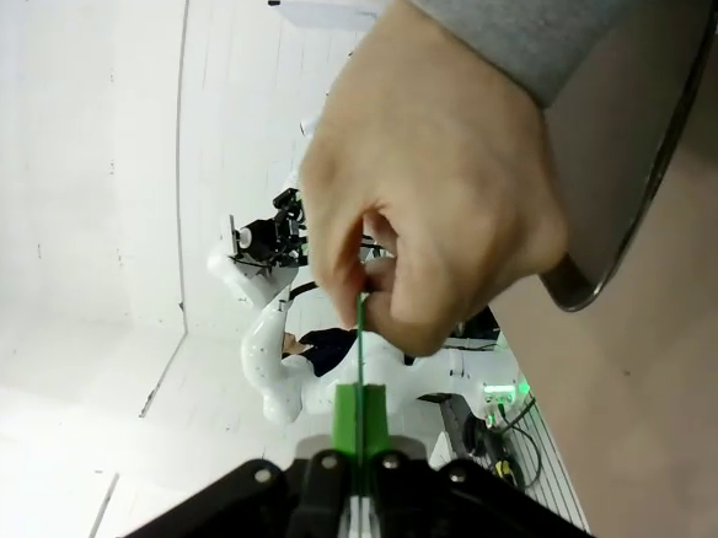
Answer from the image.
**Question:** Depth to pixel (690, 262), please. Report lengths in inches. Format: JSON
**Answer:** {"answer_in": 14.6}

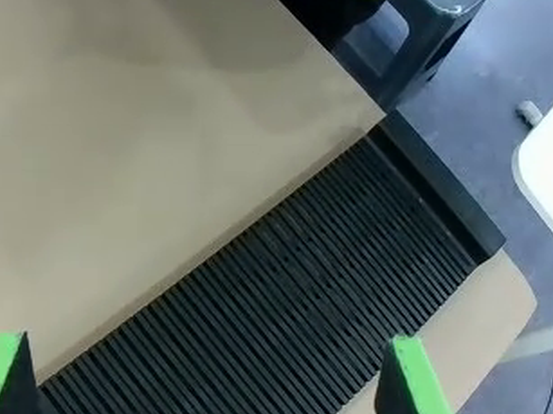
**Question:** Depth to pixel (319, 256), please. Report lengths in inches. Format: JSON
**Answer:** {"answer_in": 23.6}

